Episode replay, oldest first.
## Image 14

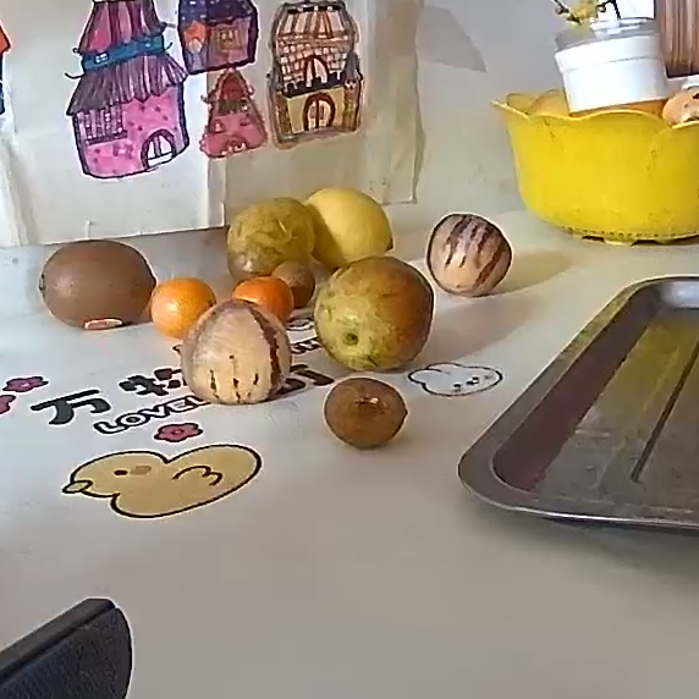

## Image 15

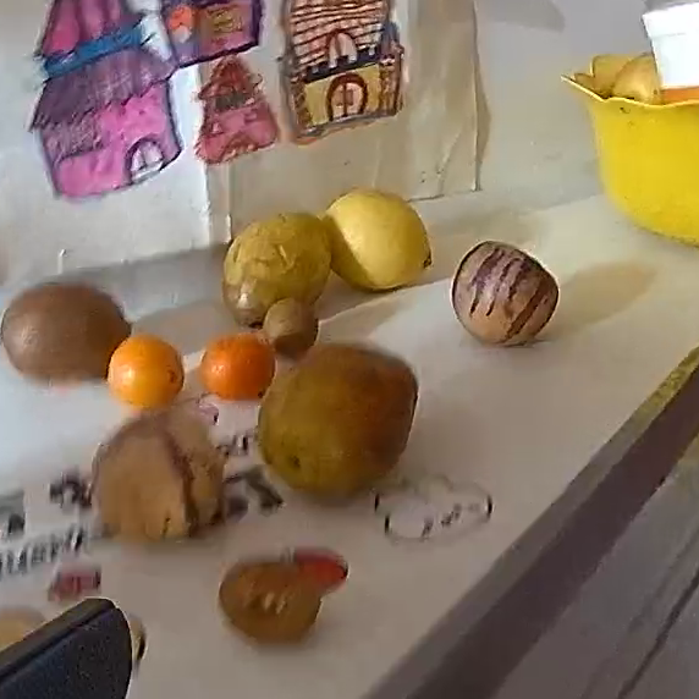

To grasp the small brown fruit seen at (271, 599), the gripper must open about 0.030 metres.
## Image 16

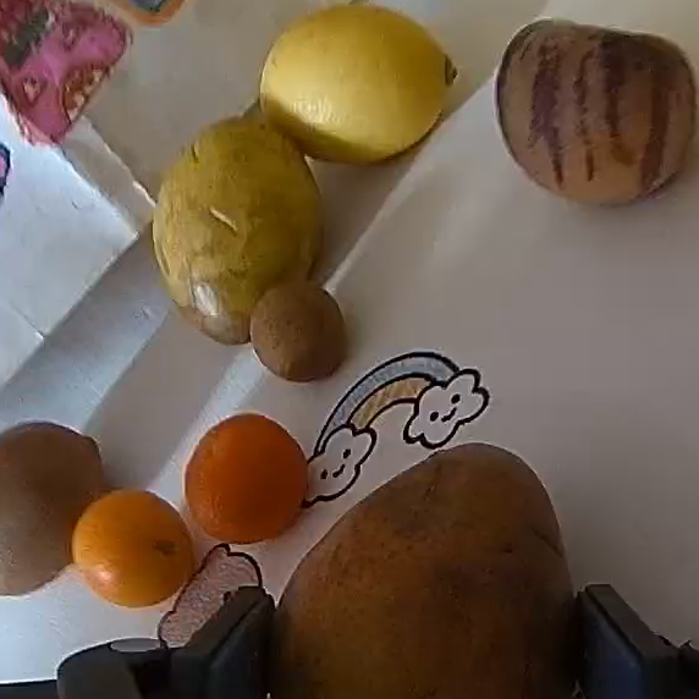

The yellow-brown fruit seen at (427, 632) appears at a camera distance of 0.117 metres.
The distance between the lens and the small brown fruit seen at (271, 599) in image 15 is 0.249 metres.
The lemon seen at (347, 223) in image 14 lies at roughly 0.575 metres from the camera.
